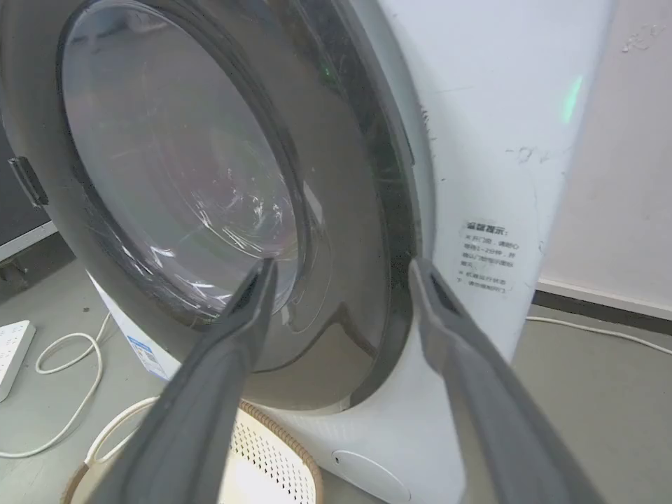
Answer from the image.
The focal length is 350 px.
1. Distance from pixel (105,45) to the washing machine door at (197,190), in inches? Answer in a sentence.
The actual distance between the washing machine door at (197,190) and pixel (105,45) is close to 5.6 inches.
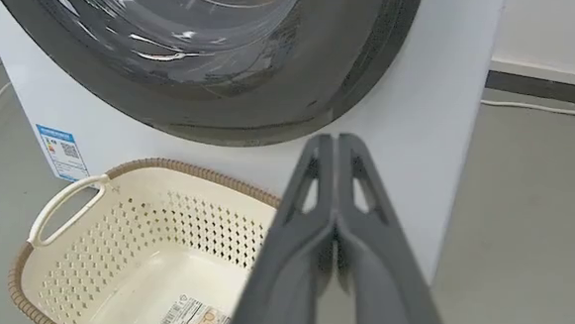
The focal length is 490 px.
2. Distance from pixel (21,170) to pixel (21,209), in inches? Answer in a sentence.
The actual distance between pixel (21,209) and pixel (21,170) is close to 3.9 inches.
